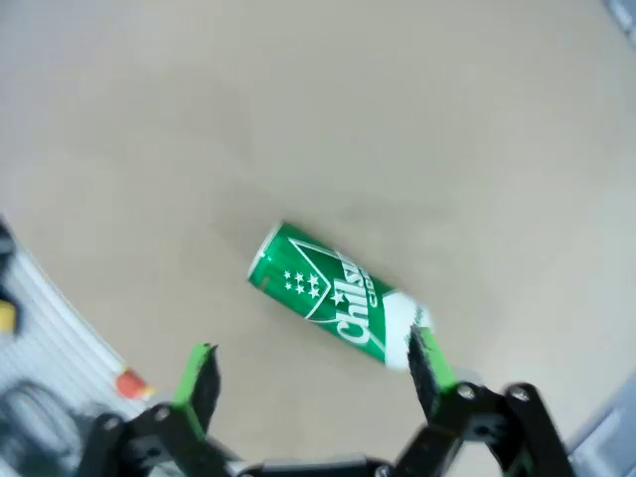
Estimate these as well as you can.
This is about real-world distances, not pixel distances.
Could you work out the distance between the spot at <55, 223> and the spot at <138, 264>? 0.105 m
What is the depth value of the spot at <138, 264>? 0.282 m
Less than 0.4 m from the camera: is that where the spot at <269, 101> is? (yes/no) Yes
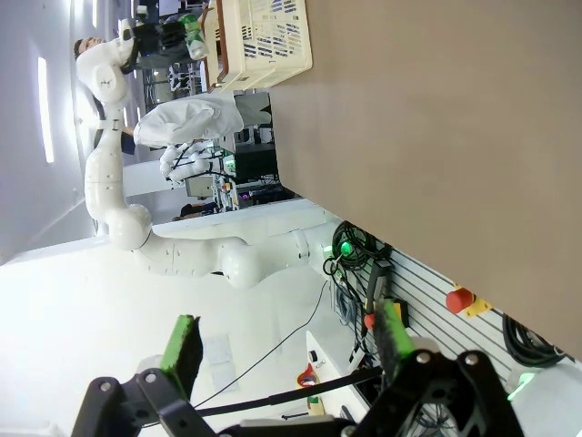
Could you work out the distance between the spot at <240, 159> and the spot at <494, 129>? 2.668 m
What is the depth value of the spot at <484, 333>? 0.514 m
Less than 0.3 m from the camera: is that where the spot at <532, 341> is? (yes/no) No
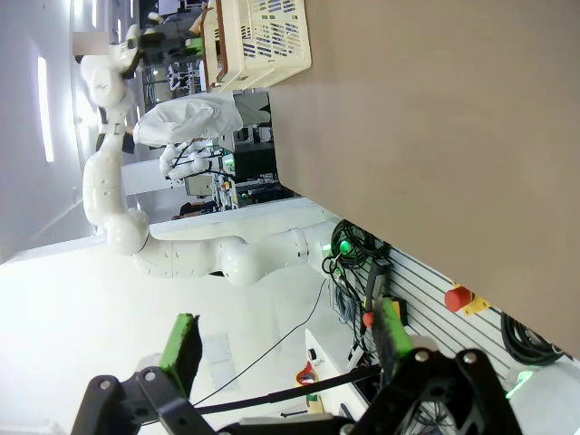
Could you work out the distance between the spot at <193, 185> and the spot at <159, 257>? 3.032 m
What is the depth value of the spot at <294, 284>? 2.093 m
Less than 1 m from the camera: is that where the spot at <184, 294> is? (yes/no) No
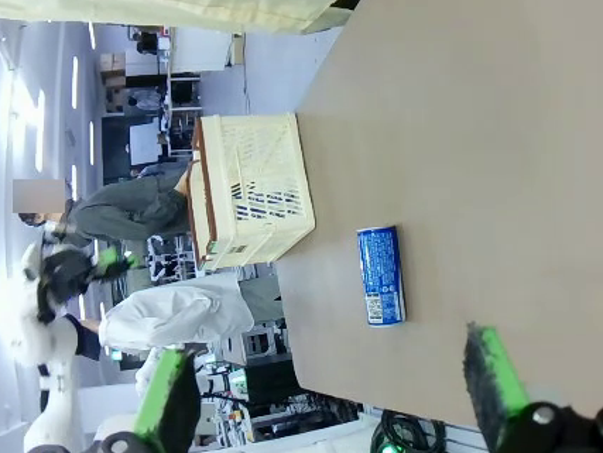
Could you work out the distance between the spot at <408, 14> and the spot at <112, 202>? 1.708 m
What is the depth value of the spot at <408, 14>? 0.572 m
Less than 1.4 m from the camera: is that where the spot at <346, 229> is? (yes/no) Yes
